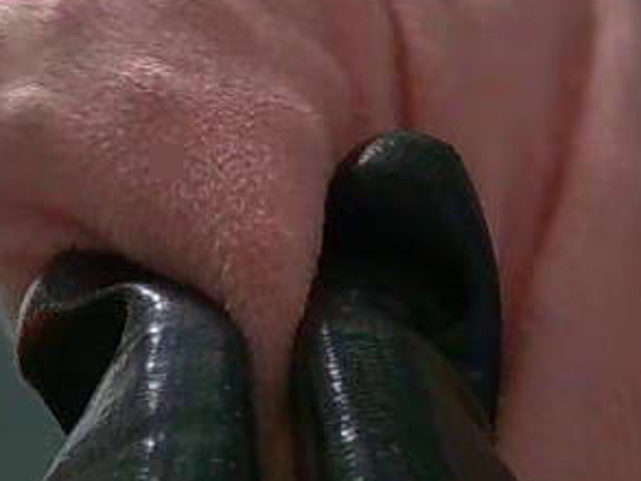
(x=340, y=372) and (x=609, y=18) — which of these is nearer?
(x=340, y=372)

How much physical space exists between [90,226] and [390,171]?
0.098ft

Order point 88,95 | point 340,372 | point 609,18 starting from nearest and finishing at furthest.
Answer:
point 340,372 → point 88,95 → point 609,18

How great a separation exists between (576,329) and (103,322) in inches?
2.07

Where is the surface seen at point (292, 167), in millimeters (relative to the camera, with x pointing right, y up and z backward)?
(-3, 7, -85)

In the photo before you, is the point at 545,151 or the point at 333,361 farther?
the point at 545,151

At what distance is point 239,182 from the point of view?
0.267 ft

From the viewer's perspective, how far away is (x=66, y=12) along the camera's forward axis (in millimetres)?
102

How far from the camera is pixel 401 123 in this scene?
11.2 cm

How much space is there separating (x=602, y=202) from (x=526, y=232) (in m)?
0.010

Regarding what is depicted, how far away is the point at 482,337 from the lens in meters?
0.088

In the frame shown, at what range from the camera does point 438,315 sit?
0.085 metres

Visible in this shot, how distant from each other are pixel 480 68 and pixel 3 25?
0.061m

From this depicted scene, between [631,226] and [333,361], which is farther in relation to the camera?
[631,226]

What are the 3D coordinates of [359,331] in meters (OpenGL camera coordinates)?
(0.003, -0.007, -0.073)

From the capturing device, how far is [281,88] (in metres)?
0.094

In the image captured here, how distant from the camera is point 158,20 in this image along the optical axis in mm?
97

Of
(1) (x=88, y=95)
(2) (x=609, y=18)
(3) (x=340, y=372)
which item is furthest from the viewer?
(2) (x=609, y=18)

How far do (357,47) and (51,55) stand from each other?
3.7 centimetres

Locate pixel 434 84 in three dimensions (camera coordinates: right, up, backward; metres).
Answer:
(0.014, 0.020, -0.115)

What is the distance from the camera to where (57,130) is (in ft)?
0.291

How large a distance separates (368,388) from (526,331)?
0.039 m

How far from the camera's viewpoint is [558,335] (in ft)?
0.331
